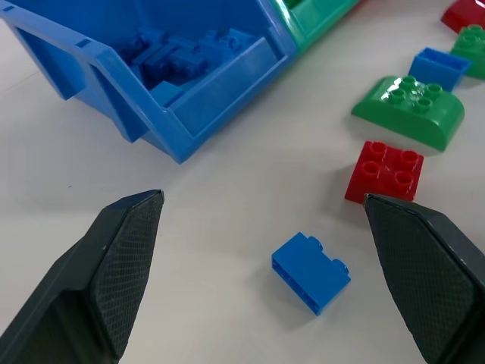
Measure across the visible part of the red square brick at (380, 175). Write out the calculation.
Actual span ~ 3.2 cm
Opposite edges: (354, 168), (416, 186)
Apparent span = sqrt((416 - 354)**2 + (186 - 168)**2) = 65 px
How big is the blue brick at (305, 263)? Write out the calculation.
Actual span ~ 3.1 cm
Opposite edges: (285, 242), (336, 296)
Apparent span = sqrt((336 - 285)**2 + (296 - 242)**2) = 74 px
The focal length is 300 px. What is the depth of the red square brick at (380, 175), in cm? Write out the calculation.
Depth = focal length * actual span / apparent span = 300 * 3.2 / 65 = 14.8 cm
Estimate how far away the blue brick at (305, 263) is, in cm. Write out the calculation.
Depth = focal length * actual span / apparent span = 300 * 3.1 / 74 = 12.6 cm
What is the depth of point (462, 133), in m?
0.19
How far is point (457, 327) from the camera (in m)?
0.06
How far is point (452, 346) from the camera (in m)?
0.06
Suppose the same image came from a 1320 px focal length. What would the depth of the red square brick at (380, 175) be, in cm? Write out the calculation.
Depth = focal length * actual span / apparent span = 1320 * 3.2 / 65 = 65.0 cm
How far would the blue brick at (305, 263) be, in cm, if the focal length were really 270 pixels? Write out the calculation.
Depth = focal length * actual span / apparent span = 270 * 3.1 / 74 = 11.3 cm
